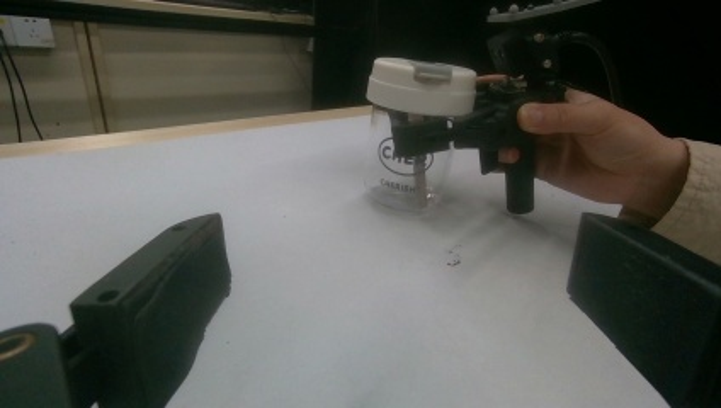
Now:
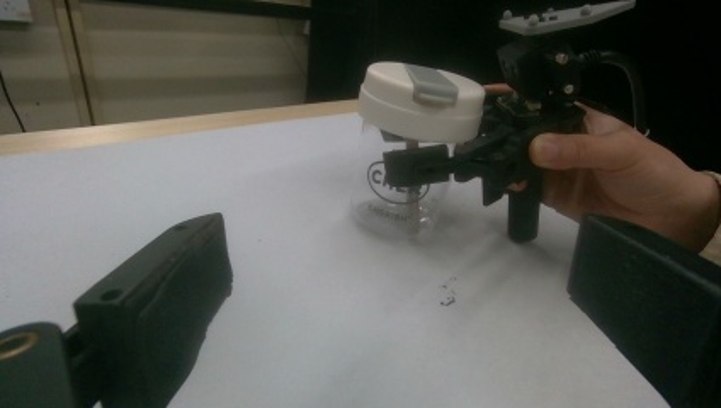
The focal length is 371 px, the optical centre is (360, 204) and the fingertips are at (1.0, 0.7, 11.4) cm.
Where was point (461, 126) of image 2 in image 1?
[457, 101]
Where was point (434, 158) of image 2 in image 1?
[435, 128]
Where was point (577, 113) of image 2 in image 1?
[558, 89]
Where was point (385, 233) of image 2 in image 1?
[395, 206]
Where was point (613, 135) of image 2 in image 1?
[590, 104]
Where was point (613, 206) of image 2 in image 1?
[595, 170]
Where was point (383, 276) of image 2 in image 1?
[395, 242]
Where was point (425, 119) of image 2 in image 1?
[425, 94]
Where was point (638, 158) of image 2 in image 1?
[613, 122]
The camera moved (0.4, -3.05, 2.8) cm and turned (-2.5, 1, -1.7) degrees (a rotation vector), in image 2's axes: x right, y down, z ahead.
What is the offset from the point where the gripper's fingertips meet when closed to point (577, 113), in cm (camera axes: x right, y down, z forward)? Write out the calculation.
Same point in image 1: (558, 89)
Lens distortion: small
Corrected for the turn = (558, 89) rotated by (2.5, -1, 1.7) degrees = (556, 78)
Shift in y = 78 − 113 = -35 px
Pixels from centre = 78 − 204 = -126 px
Depth = (focal length × move down − pixels from centre × move ahead) / shift = (371 × (-3.05) − (-126) × 2.8) / (-35) = (-1131.55 − (-352.8)) / (-35) = -778.75 / (-35) = 22.2 cm
Right of the camera = (x − centre x) × depth / focal length = (577 − 360) × 22.2 / 371 = 13.0 cm
Down from the camera = (y − centre y) × depth / focal length = (113 − 204) × 22.2 / 371 = -5.4 cm
From the fingertips = (right, down, depth) − fingertips = (13.0, -5.4, 22.2) − (1.0, 0.7, 11.4) = (12.0, -6.1, 10.8) cm
Is that point where the fingertips would close? no
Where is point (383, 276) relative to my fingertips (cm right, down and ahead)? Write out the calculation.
Same point in image 1: (395, 242)
Lens distortion: small
Corrected for the turn = (395, 242) rotated by (2.5, -1, 1.7) degrees = (387, 227)
Shift in y = 227 − 276 = -49 px
Pixels from centre = 227 − 204 = 23 px
Depth = (focal length × move down − pixels from centre × move ahead) / shift = (371 × (-3.05) − 23 × 2.8) / (-49) = (-1131.55 − 64.4) / (-49) = -1195.95 / (-49) = 24.4 cm
Right of the camera = (x − centre x) × depth / focal length = (383 − 360) × 24.4 / 371 = 1.5 cm
Down from the camera = (y − centre y) × depth / focal length = (276 − 204) × 24.4 / 371 = 4.7 cm
From the fingertips = (right, down, depth) − fingertips = (1.5, 4.7, 24.4) − (1.0, 0.7, 11.4) = (0.5, 4.0, 13.0) cm
Is that point where the fingertips would close? no
